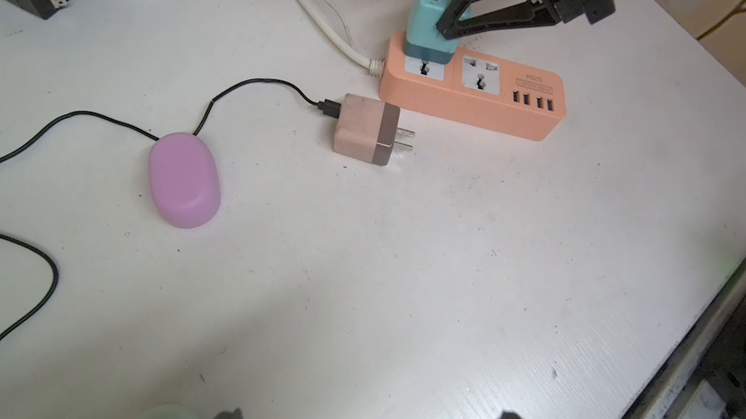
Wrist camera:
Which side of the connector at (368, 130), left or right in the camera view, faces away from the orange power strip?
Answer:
left
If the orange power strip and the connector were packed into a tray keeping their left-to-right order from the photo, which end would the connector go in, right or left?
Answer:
left
